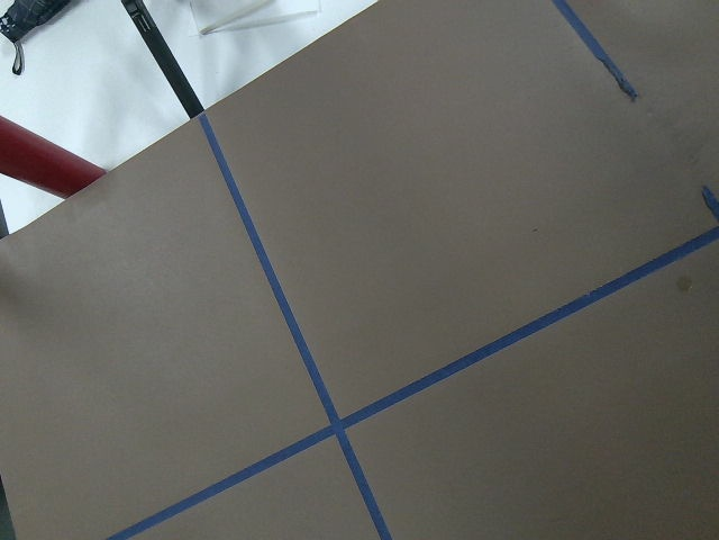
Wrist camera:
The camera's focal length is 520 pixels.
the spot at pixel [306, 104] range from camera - 60 cm
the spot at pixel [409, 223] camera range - 54 cm
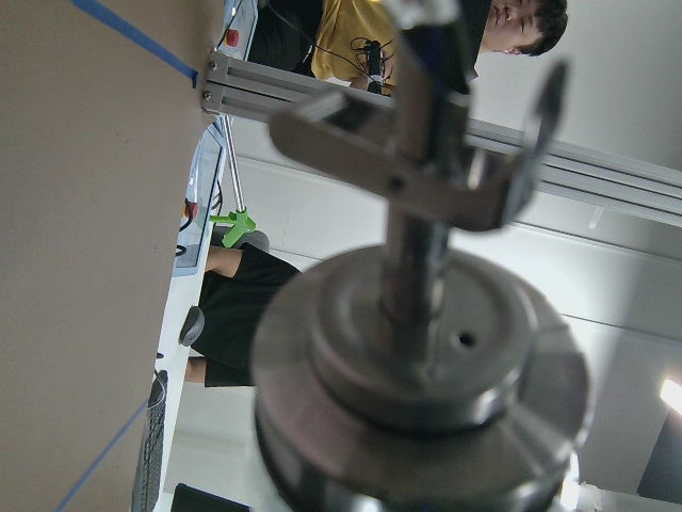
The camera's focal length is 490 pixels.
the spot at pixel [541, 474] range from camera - 12 cm
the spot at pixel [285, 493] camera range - 14 cm
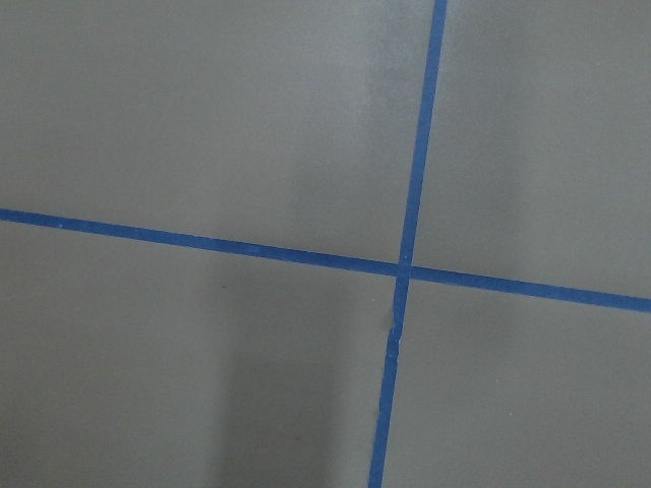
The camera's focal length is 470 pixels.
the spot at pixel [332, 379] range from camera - 36 cm
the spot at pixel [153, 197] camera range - 39 cm
